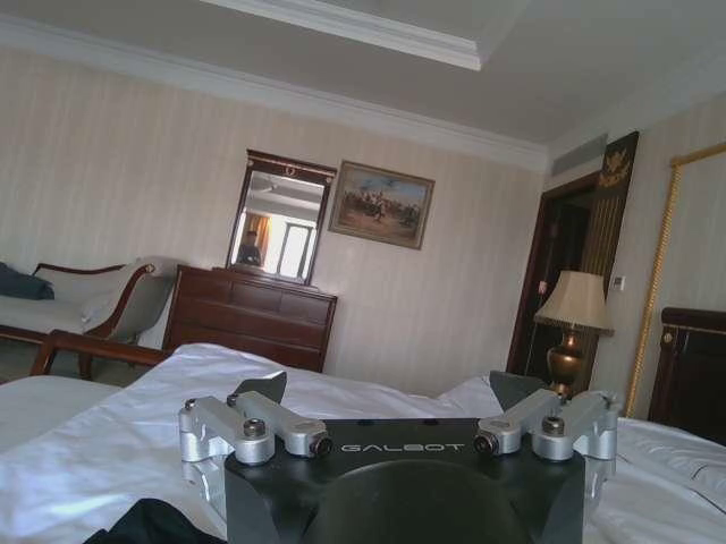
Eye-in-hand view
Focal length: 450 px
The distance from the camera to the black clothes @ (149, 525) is 0.47 m.
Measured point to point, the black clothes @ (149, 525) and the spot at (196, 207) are 3.33 m apart.
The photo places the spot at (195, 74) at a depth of 3.52 m.
